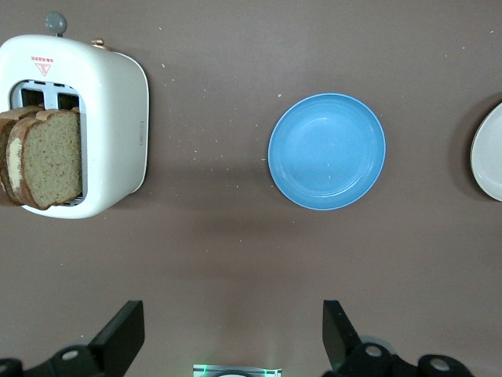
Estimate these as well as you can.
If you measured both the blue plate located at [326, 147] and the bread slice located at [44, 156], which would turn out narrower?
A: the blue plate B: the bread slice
B
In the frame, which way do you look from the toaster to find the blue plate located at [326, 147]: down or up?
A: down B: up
A
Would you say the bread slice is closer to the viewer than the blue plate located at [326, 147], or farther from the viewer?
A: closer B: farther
A
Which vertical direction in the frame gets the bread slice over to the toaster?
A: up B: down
A
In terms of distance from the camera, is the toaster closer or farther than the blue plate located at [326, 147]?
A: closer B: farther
A
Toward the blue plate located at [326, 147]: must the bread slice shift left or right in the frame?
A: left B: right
B
